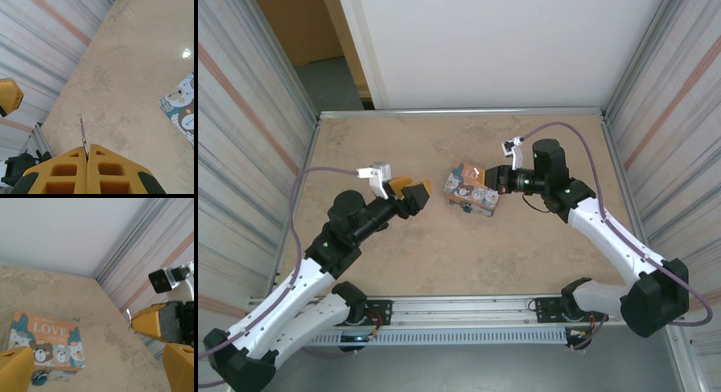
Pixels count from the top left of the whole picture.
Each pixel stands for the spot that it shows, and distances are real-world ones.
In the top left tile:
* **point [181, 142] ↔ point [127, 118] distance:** 13.7 cm
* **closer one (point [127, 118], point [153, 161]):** point [153, 161]
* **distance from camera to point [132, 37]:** 53.0 cm
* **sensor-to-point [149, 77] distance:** 41.9 cm
